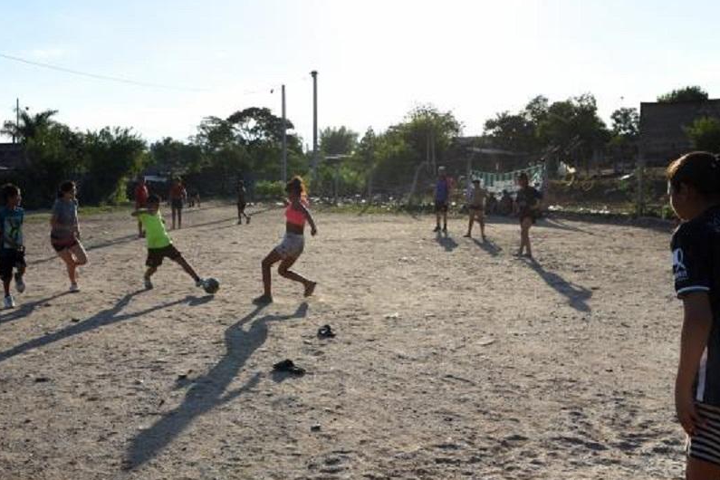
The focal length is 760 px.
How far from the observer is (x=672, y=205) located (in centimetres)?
311

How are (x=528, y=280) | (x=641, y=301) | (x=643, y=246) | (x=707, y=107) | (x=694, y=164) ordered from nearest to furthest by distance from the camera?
1. (x=694, y=164)
2. (x=641, y=301)
3. (x=528, y=280)
4. (x=643, y=246)
5. (x=707, y=107)

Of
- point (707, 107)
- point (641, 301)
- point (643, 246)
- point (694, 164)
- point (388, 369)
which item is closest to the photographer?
point (694, 164)

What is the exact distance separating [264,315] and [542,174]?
67.5ft

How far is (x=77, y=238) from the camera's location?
1126 centimetres

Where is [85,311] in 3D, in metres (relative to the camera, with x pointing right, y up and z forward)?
(-3.55, -0.92, 9.63)

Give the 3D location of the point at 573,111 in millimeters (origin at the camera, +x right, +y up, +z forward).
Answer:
(16346, 9790, 60553)

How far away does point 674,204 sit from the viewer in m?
3.10

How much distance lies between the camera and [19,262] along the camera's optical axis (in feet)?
33.4

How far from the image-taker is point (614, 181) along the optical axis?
36.9 metres

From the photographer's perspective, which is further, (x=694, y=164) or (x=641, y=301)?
(x=641, y=301)

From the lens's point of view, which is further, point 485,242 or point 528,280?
point 485,242

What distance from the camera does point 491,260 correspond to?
15430 millimetres

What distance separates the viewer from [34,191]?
41.5 metres

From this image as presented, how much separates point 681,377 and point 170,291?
9501mm

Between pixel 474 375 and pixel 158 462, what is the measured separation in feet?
9.97

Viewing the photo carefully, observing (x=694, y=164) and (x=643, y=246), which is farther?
(x=643, y=246)

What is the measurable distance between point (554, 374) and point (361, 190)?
43.7 m

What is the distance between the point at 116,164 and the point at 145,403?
42997 mm

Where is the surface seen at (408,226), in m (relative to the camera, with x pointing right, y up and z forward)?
(1.57, 0.42, 25.47)

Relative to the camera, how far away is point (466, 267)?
46.8 feet

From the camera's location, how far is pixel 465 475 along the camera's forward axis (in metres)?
4.28

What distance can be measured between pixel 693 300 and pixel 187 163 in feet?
243
